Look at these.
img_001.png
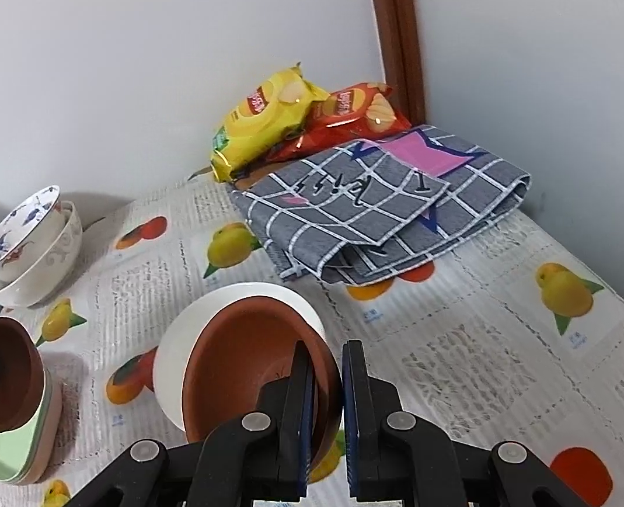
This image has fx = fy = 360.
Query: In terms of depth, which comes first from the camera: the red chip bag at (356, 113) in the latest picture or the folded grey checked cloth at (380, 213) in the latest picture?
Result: the folded grey checked cloth
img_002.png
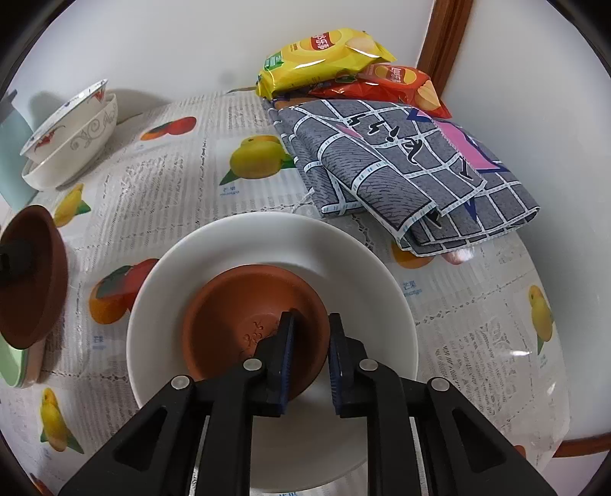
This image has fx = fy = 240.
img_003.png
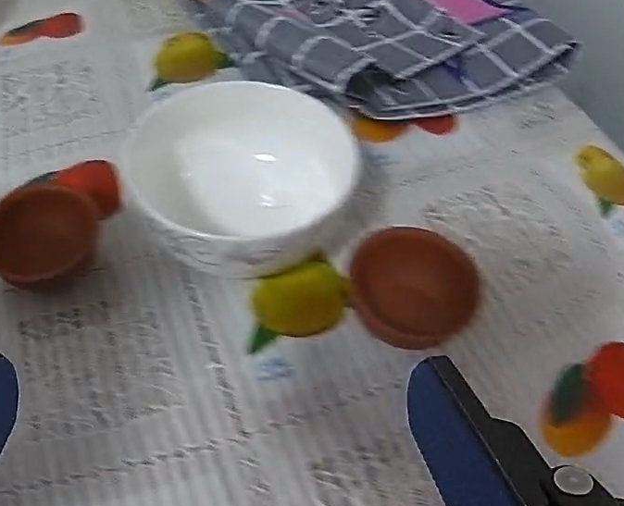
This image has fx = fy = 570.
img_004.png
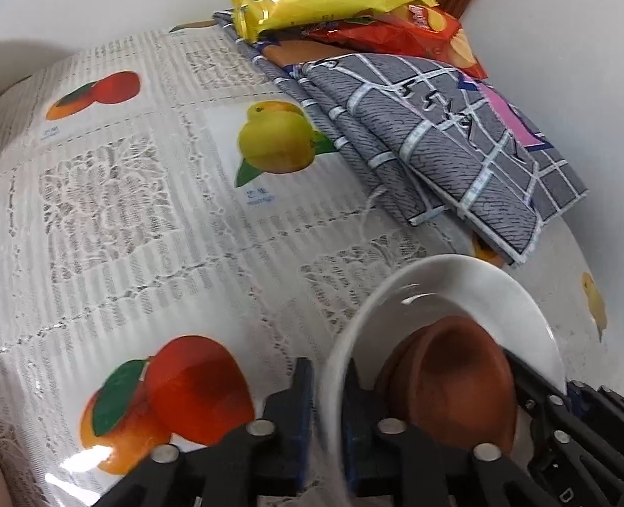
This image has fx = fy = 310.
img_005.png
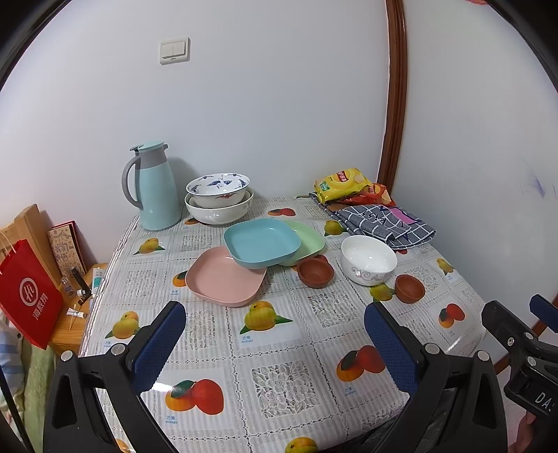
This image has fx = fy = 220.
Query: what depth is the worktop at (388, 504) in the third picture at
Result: roughly 24.3 centimetres
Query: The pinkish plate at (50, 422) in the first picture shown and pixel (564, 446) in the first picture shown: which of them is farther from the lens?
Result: the pinkish plate at (50, 422) in the first picture shown
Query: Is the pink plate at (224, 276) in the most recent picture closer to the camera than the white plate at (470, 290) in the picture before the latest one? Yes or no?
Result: no
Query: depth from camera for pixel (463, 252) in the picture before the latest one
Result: roughly 19.0 centimetres
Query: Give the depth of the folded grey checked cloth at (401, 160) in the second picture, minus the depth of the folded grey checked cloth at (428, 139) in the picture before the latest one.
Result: 3.2 centimetres
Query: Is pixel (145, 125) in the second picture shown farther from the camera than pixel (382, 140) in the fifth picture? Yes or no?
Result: no
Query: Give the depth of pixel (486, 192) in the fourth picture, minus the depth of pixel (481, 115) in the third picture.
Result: -27.6 centimetres
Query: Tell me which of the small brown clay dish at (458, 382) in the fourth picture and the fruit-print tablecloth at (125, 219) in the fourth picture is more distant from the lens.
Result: the fruit-print tablecloth
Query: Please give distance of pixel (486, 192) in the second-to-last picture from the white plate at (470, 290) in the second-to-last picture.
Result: roughly 5.7 centimetres
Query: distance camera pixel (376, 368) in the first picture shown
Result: roughly 25.8 centimetres
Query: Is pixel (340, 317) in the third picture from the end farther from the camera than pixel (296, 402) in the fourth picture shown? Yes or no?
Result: yes
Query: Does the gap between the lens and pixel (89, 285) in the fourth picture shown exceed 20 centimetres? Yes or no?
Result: no
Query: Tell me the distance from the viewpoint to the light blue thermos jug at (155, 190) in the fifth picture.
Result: roughly 48.8 centimetres
